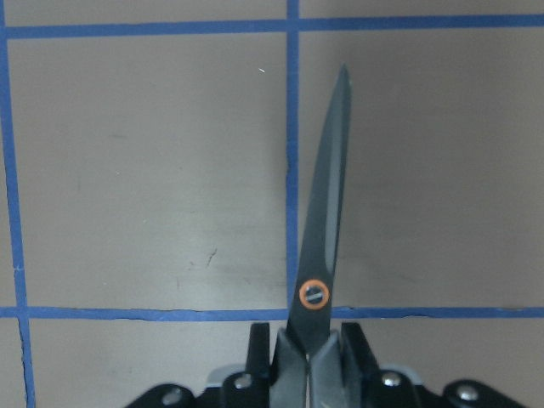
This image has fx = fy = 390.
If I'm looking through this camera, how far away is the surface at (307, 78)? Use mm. 318mm
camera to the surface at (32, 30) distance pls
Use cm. 31.9cm
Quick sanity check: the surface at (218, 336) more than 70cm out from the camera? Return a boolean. false
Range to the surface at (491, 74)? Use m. 0.313m
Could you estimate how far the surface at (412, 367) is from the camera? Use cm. 34.5cm
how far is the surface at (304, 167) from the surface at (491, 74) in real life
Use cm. 16.6cm
